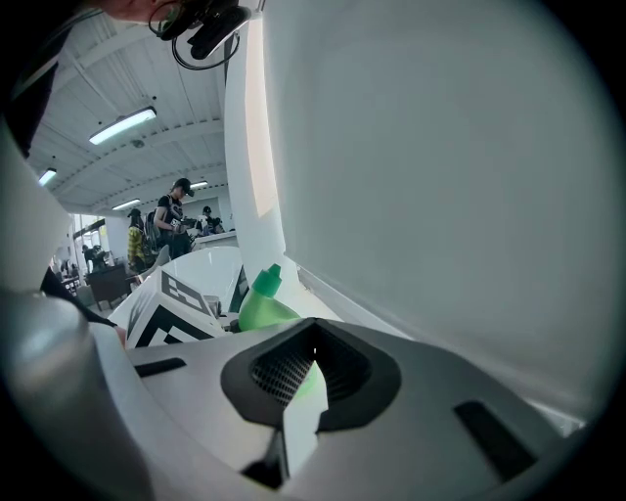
Based on this photo, what's the distance between the bottle near <259, 305> and the spot at pixel <265, 159> in centimeters?
53.8 cm

Tell me the distance from the viewpoint to the spot at pixel <198, 144>. (in centimeters)
224.4 cm

Could you check if the spot at pixel <180, 289> is closer to the camera than 30 cm?
yep

How far apart, point to point, are the spot at pixel <250, 230> and the spot at pixel <198, 144> in centimeters?
348.6 cm

Which has the larger depth value, the bottle near <259, 305> or the spot at pixel <250, 230>?
the spot at pixel <250, 230>

